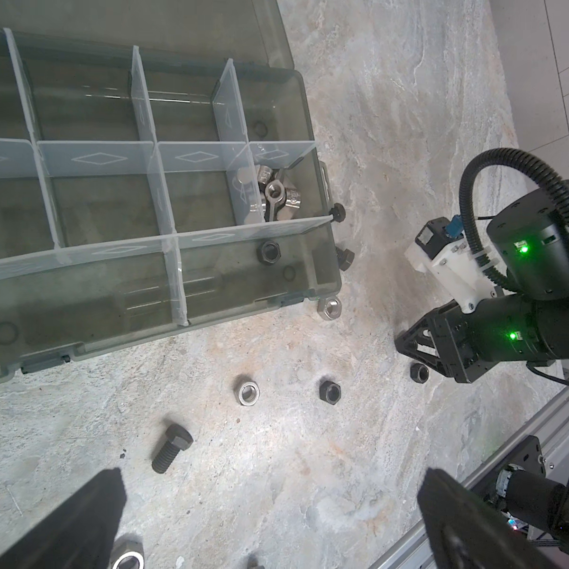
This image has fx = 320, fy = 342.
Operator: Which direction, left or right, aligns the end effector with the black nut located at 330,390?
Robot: right
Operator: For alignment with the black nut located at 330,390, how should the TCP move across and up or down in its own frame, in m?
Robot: 0.067 meters to the right and 0.150 meters down
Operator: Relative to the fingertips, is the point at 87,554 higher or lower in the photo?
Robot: lower
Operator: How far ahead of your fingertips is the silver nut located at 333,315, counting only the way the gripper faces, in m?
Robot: 0.246 meters
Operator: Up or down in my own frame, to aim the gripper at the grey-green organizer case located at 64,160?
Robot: up
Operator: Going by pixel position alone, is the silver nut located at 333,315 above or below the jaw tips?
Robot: above
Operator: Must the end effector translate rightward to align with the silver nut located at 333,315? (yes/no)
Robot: yes
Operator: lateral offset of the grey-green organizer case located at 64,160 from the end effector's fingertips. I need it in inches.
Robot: 5.7 inches to the left
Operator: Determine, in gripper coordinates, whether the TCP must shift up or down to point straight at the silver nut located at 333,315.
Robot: down
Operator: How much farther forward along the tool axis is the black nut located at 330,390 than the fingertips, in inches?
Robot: 8.3 inches
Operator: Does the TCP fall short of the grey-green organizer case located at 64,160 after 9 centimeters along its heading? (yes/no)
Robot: yes
